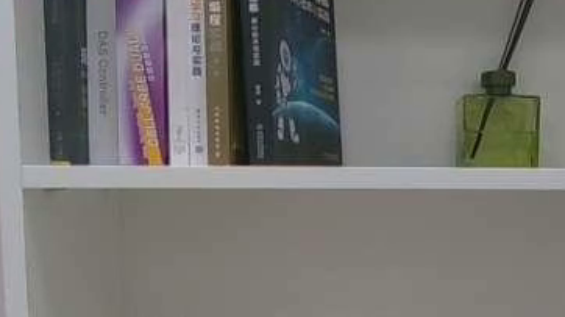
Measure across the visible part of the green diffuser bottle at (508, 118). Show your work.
True span: about 9.5 cm
Opposite edges: (459, 118), (540, 118)
Span in the image = 540 - 459 = 81 px
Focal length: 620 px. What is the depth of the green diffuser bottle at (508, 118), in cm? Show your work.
Distance from the camera = focal length * true span / span in the image = 620 * 9.5 / 81 = 72.7 cm
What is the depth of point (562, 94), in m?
0.759
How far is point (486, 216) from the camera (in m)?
0.765
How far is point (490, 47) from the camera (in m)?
0.745
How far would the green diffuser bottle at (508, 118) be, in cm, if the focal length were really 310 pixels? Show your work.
Distance from the camera = focal length * true span / span in the image = 310 * 9.5 / 81 = 36.4 cm
